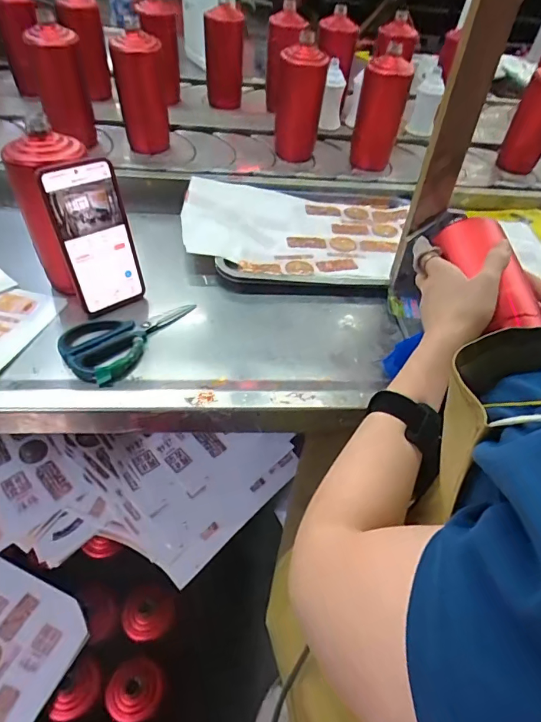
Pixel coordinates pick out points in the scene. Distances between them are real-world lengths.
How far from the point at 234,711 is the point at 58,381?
2.536ft

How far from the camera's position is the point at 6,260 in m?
0.589

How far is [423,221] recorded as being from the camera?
1.794 feet

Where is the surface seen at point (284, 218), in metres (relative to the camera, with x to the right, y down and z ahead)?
(0.024, -0.240, 0.748)

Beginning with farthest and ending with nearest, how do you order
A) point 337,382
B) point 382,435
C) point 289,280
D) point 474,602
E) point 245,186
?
point 245,186 > point 289,280 > point 337,382 > point 382,435 > point 474,602

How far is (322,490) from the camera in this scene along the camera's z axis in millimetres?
336

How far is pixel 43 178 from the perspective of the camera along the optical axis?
451 mm

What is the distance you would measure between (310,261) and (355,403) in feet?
0.909

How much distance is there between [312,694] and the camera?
1.231 feet

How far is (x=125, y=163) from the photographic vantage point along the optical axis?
2.570 ft

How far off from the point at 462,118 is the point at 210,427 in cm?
42.2

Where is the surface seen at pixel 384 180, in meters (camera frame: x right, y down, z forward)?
(0.217, -0.341, 0.842)

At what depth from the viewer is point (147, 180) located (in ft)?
2.501

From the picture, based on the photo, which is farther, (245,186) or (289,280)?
(245,186)

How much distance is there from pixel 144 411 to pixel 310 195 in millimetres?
532

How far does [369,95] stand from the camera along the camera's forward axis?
32.28 inches

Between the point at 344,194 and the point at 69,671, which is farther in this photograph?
the point at 344,194

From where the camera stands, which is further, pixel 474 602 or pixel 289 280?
pixel 289 280

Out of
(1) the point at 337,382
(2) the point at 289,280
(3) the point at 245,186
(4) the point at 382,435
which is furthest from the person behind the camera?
(3) the point at 245,186

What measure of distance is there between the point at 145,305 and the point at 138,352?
0.307 ft

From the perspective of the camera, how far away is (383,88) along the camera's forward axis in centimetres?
80.3

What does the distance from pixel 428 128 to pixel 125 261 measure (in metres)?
0.815

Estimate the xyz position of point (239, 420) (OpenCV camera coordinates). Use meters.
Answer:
(-0.033, 0.062, 0.469)
